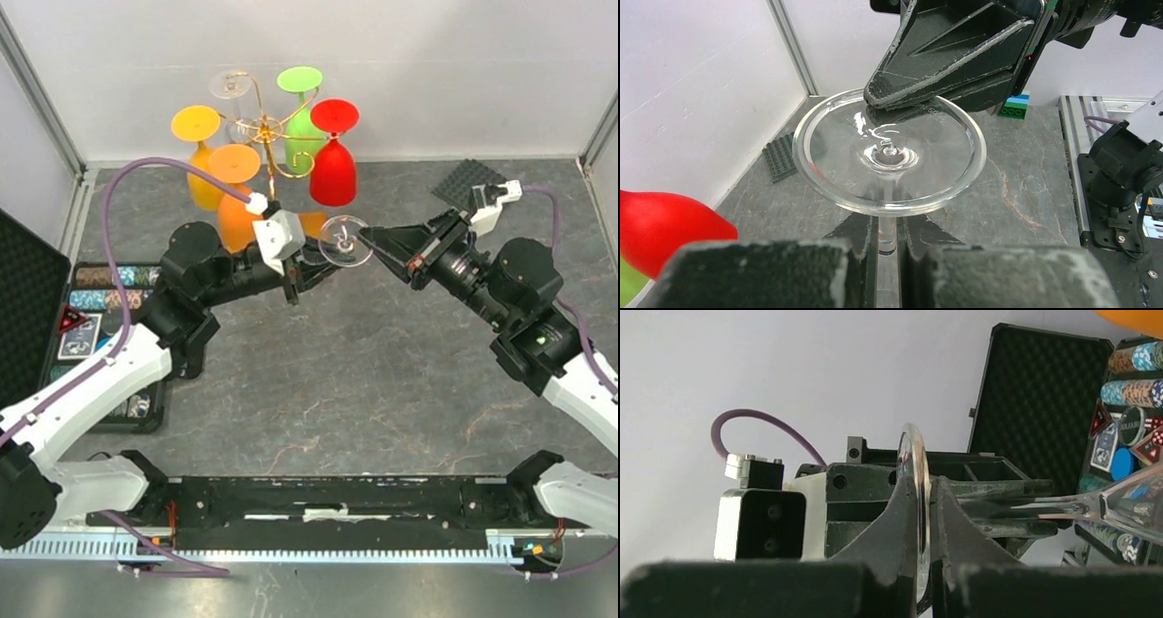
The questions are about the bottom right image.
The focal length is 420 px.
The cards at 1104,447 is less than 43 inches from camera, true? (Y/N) Y
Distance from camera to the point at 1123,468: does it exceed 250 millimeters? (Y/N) Y
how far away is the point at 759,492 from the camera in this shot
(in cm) Close to 23.8 centimeters.
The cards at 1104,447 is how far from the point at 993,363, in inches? I get 9.4 inches.
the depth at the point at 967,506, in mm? About 174 millimeters from the camera.
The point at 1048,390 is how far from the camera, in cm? The point at 1048,390 sits about 70.7 centimeters away.
